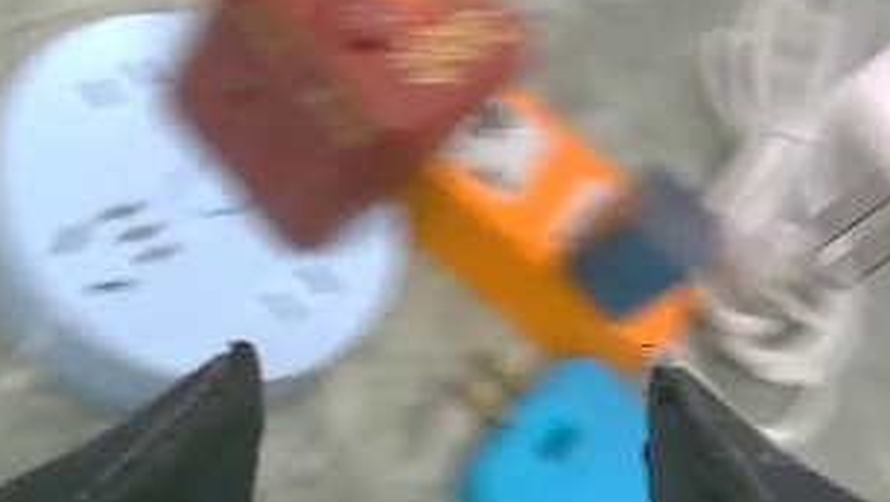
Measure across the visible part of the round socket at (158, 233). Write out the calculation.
True span ≈ 9.5 cm
Edge pixels: (7, 88), (310, 379)
Span in pixels = √((310 − 7)² + (379 − 88)²) = 420 px
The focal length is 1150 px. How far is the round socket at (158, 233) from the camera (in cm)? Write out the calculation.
Depth = focal length × true span ÷ span in pixels = 1150 × 9.5 ÷ 420 = 26.0 cm
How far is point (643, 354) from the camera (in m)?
0.33
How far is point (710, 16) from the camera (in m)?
0.48
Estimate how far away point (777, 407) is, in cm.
39.2
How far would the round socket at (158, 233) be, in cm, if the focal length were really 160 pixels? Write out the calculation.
Depth = focal length × true span ÷ span in pixels = 160 × 9.5 ÷ 420 = 3.6 cm
